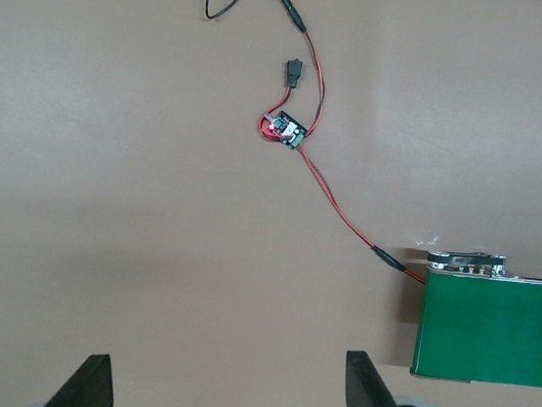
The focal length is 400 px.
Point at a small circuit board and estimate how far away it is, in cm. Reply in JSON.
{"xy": [284, 125], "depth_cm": 57.1}
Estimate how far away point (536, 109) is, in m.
0.58
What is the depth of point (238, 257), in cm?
60.7
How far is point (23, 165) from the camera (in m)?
0.59
